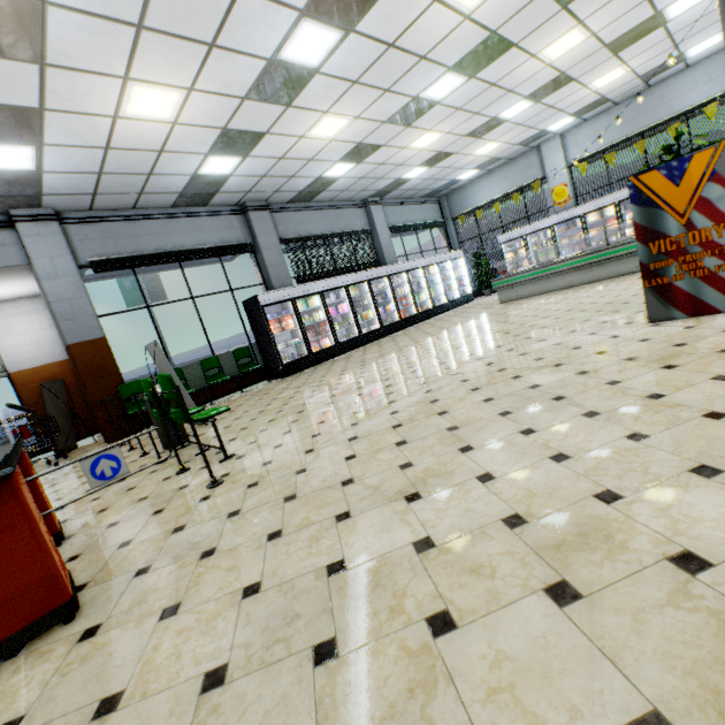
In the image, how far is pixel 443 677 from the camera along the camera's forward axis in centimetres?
115

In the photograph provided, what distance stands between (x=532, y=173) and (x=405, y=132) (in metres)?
7.83

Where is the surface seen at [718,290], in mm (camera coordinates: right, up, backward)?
(3715, 747, -3853)

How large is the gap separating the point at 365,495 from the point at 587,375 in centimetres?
230

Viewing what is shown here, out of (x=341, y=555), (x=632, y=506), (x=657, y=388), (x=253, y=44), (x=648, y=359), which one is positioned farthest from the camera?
(x=253, y=44)

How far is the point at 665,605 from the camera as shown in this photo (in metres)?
1.15

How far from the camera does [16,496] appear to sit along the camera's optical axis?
192cm

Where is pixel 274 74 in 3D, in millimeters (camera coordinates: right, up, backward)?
(-1370, 4488, -5752)

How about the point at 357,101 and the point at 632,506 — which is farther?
the point at 357,101

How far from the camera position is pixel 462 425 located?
305cm

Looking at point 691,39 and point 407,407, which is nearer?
point 407,407

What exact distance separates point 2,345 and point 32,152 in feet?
19.5

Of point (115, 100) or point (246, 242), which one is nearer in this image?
point (115, 100)

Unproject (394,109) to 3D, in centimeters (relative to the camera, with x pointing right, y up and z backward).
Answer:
(69, 546, -799)

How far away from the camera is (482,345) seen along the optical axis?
6011 millimetres

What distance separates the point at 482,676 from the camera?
1.11m

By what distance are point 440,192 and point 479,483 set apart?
16.8 meters

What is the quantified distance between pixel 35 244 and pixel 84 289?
1.13 metres

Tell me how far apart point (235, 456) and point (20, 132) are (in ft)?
18.8

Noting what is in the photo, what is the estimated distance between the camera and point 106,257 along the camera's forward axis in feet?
27.0

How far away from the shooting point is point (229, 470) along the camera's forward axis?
147 inches

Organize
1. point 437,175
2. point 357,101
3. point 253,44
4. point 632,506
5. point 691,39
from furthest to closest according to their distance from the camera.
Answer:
point 437,175 > point 691,39 > point 357,101 > point 253,44 > point 632,506

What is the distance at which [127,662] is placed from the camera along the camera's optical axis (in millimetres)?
1605
